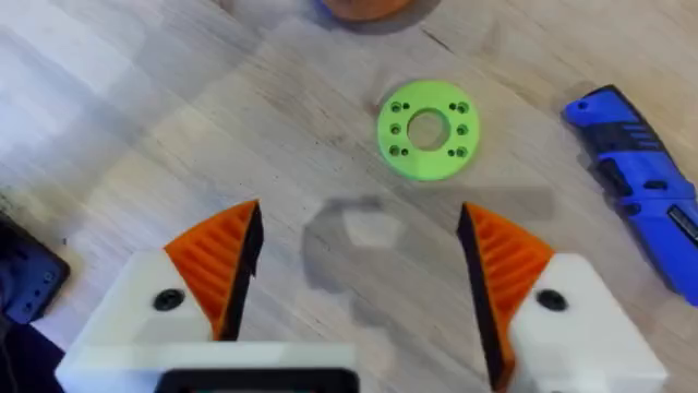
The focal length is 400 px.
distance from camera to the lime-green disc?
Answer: 35 centimetres
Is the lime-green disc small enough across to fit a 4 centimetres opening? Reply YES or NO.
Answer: NO
